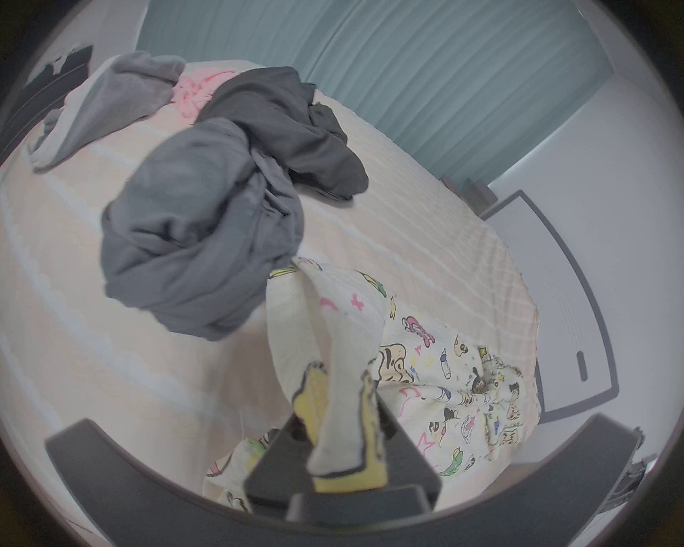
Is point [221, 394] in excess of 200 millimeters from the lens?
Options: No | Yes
No
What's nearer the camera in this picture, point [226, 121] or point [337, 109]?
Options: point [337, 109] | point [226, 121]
point [226, 121]
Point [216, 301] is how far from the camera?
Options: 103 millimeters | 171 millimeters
103 millimeters
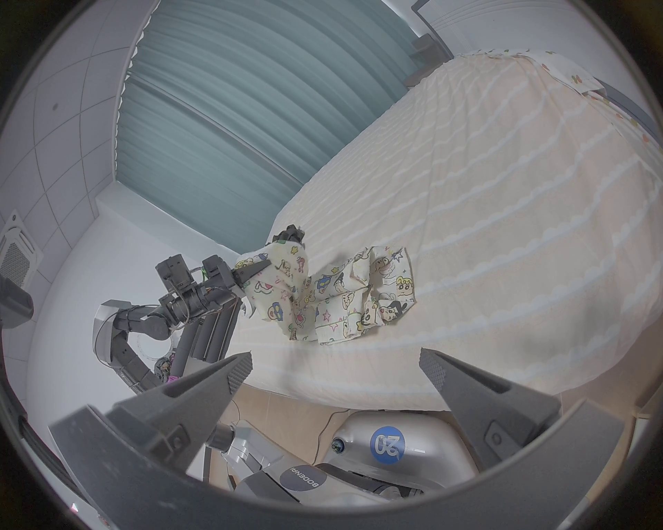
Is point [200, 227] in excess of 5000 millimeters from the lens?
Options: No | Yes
No
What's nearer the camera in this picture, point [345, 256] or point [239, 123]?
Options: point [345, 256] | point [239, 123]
point [345, 256]
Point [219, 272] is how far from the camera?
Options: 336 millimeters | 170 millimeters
336 millimeters
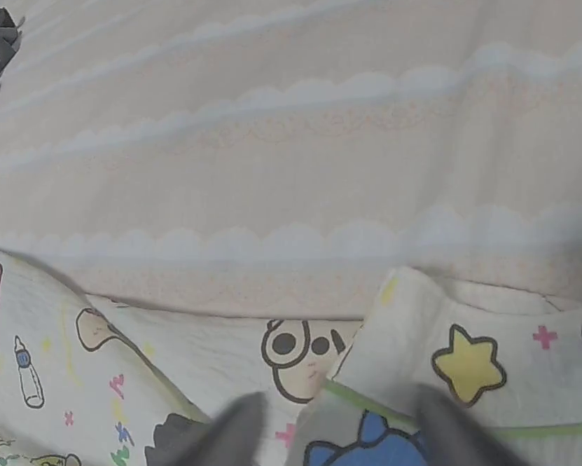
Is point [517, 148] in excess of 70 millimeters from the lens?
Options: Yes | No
Yes
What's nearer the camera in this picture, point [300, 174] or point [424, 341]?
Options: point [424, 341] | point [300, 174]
point [424, 341]
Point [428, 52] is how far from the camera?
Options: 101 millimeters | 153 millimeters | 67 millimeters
153 millimeters
